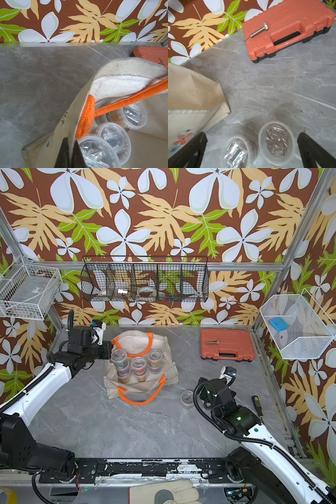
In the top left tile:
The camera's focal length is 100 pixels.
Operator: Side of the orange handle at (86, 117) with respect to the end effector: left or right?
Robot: For the orange handle at (86, 117), it's right.
